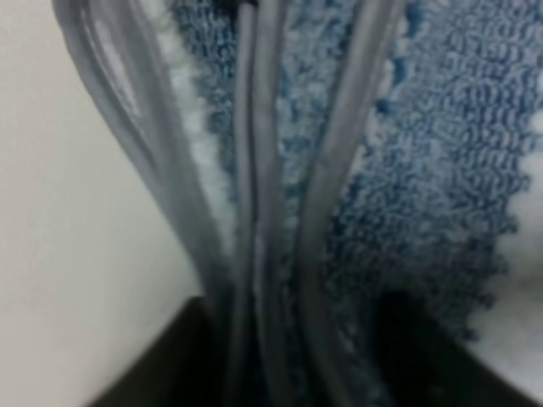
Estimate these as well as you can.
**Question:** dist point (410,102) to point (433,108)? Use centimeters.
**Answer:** Just about 0.5 cm.

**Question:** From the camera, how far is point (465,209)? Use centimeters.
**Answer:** Point (465,209) sits about 10.2 cm away.

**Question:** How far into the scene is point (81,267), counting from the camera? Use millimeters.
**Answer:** It's about 117 mm away.

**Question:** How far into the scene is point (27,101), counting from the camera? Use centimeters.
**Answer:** 10.9 cm from the camera.

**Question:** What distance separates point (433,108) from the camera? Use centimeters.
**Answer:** The depth is 10.0 cm.

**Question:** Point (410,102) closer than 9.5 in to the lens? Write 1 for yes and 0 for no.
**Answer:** 1

